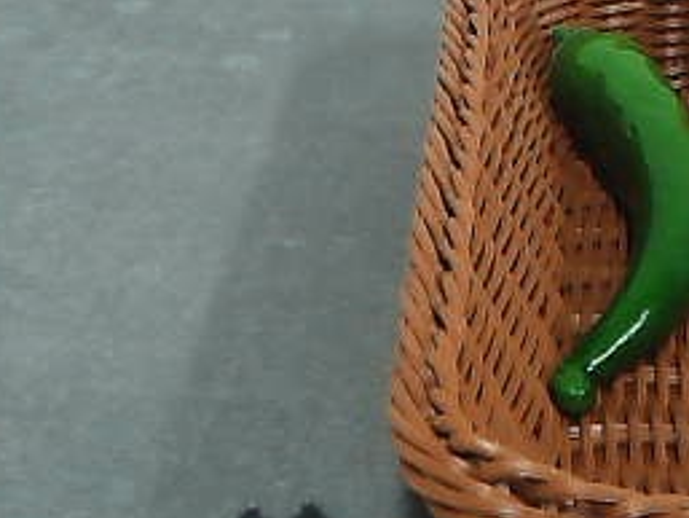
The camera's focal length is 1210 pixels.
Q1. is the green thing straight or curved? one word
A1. Curved

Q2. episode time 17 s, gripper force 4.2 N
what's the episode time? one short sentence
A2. The episode time is 17 s.

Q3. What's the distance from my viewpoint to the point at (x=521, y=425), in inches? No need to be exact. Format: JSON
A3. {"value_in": 11}

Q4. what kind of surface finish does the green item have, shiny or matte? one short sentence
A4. It has a smooth, shiny surface with bright highlights.

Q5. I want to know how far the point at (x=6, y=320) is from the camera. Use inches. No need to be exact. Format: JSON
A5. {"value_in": 14}

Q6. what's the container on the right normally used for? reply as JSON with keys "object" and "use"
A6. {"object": "basket", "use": "holding or carrying items"}

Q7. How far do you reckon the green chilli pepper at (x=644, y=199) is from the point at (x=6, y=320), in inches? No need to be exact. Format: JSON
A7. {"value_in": 7}

